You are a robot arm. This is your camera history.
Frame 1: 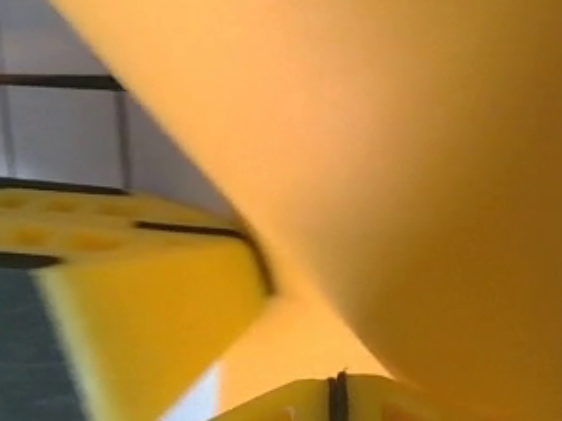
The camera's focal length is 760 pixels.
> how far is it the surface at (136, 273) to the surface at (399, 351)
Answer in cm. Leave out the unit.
4.7
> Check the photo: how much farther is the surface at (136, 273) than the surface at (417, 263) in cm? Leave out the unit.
2.9
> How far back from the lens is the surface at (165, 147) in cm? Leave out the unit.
17.4
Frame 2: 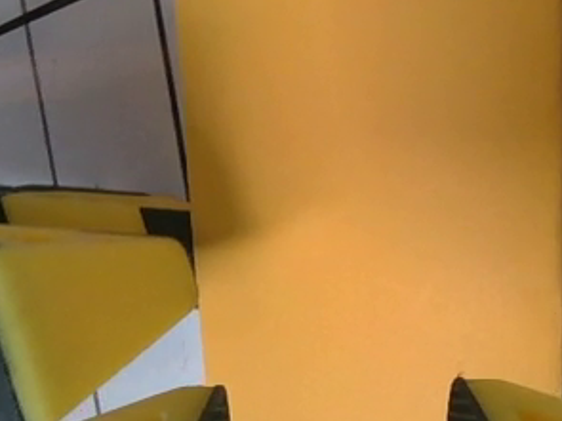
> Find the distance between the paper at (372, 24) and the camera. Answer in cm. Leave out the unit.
13.8
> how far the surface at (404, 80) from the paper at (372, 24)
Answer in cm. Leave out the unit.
1.3
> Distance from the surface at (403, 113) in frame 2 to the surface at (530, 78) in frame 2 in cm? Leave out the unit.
2.6
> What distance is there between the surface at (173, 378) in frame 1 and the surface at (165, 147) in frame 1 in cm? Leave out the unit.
5.9
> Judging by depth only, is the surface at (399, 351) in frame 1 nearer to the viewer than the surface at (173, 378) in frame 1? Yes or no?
yes
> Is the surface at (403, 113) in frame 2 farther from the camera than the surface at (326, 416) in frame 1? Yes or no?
yes
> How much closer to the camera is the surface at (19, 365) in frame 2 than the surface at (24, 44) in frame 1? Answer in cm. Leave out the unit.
10.7
